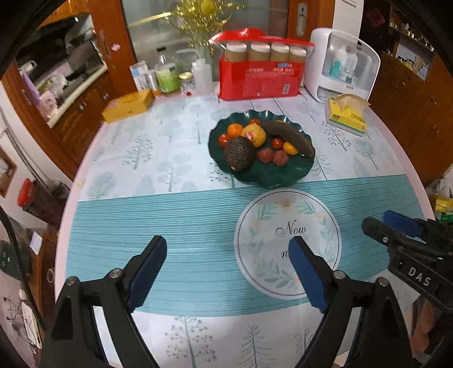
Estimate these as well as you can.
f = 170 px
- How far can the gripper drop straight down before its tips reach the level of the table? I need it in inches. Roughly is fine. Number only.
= 6
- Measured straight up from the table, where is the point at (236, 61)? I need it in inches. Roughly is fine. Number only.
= 6
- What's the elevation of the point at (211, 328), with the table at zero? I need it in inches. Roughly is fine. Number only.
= 0
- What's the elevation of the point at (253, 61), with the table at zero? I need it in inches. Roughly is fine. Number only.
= 6
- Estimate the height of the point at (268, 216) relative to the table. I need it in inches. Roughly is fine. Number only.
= 0
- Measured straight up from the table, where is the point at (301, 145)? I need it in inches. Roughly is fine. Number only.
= 2
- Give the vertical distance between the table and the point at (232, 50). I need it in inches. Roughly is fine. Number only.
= 7
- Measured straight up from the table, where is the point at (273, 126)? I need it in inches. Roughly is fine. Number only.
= 2
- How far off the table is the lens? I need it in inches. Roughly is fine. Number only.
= 11
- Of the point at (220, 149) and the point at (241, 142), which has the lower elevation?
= point at (220, 149)
